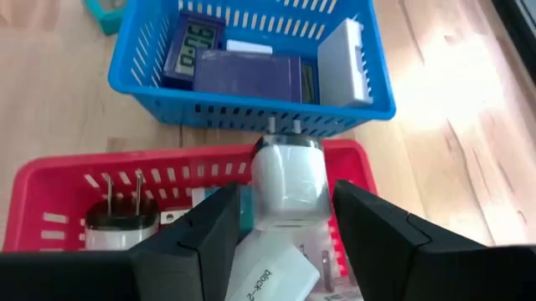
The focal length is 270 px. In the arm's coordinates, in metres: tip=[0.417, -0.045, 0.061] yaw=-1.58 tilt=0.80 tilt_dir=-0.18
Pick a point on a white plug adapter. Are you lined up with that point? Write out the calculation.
White plug adapter: at (288, 184)
Spot straight below the gripper: (292, 194)
Gap right in the image ≈ -0.005 m
Gap up in the image ≈ 0.001 m
Image right, in the arm's axes = (cos(yaw), sin(yaw)) = (cos(-1.58), sin(-1.58)) = (-0.009, -1.000)
Image up, in the arm's axes = (-sin(yaw), cos(yaw)) = (1.000, -0.009)
Move = gap right × image right + gap up × image up = -0.005 × (-0.009, -1.000) + 0.001 × (1.000, -0.009) = (0.001, 0.005) m
Goal = tip + move = (0.417, -0.045) + (0.001, 0.005) = (0.418, -0.040) m
Distance to move = √(0.001² + 0.005²) = 0.005 m
Lined up (within 0.02 m)? 0.005 < 0.02, so yes
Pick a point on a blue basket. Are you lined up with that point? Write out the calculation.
Blue basket: at (250, 109)
Spot straight below the gripper: (292, 194)
Gap right in the image ≈ -0.015 m
Gap up in the image ≈ 0.052 m
Image right, in the arm's axes = (cos(yaw), sin(yaw)) = (cos(-1.58), sin(-1.58)) = (-0.009, -1.000)
Image up, in the arm's axes = (-sin(yaw), cos(yaw)) = (1.000, -0.009)
Move = gap right × image right + gap up × image up = -0.015 × (-0.009, -1.000) + 0.052 × (1.000, -0.009) = (0.052, 0.015) m
Goal = tip + move = (0.417, -0.045) + (0.052, 0.015) = (0.469, -0.030) m
Distance to move = √(0.052² + 0.015²) = 0.054 m
Lined up (within 0.02 m)? 0.054 ≥ 0.02, so no
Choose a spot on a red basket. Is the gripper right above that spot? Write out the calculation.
Red basket: at (50, 181)
Spot straight below the gripper: (292, 194)
Gap right in the image ≈ -0.102 m
Gap up in the image ≈ 0.007 m
Image right, in the arm's axes = (cos(yaw), sin(yaw)) = (cos(-1.58), sin(-1.58)) = (-0.009, -1.000)
Image up, in the arm's axes = (-sin(yaw), cos(yaw)) = (1.000, -0.009)
Move = gap right × image right + gap up × image up = -0.102 × (-0.009, -1.000) + 0.007 × (1.000, -0.009) = (0.008, 0.102) m
Goal = tip + move = (0.417, -0.045) + (0.008, 0.102) = (0.425, 0.057) m
Distance to move = √(0.008² + 0.102²) = 0.102 m
Lined up (within 0.02 m)? 0.102 ≥ 0.02, so no
